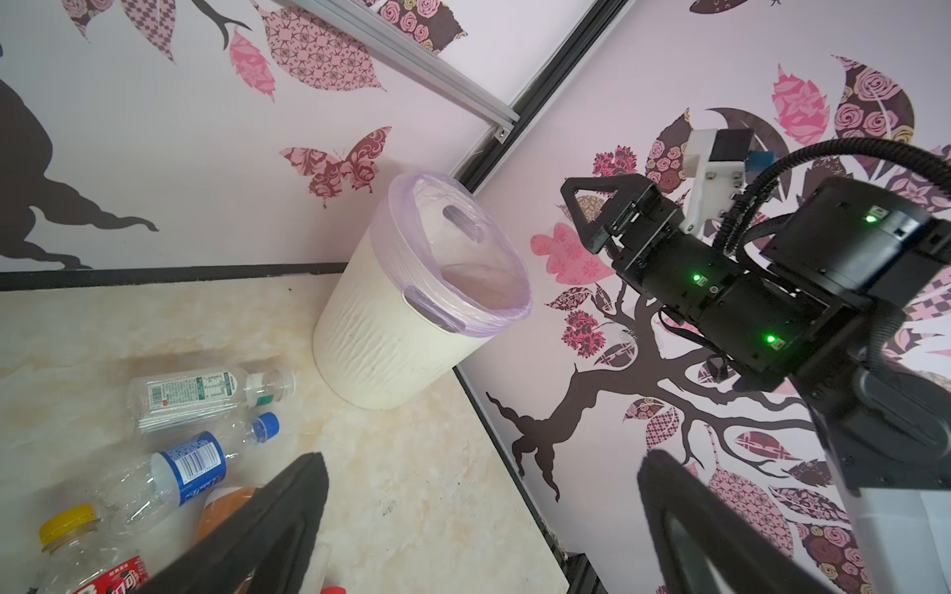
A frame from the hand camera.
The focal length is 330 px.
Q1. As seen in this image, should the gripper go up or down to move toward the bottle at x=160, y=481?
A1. down

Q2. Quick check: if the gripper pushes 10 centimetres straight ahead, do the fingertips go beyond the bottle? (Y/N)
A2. N

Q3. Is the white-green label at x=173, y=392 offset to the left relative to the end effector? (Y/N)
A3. Y

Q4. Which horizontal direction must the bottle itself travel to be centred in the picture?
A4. right

